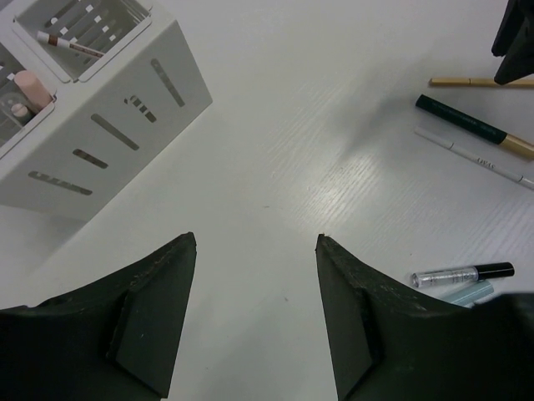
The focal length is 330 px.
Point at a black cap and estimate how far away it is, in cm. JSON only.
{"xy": [496, 271], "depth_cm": 30.2}
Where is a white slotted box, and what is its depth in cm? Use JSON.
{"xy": [123, 104], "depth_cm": 26.0}
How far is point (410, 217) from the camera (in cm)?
32.6
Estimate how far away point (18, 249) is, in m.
0.344
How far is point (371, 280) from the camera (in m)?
0.091
